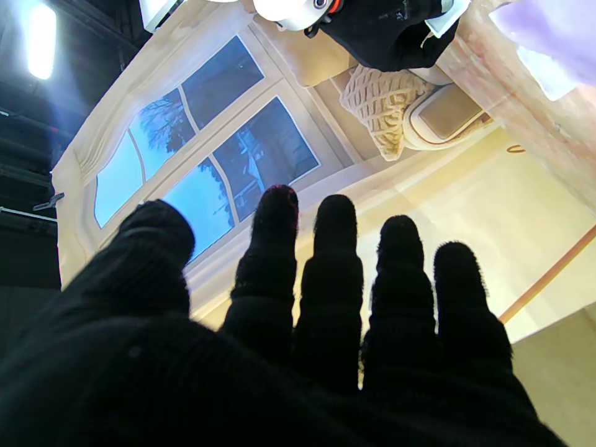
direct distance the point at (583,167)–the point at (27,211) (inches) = 131
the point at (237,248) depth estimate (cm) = 71
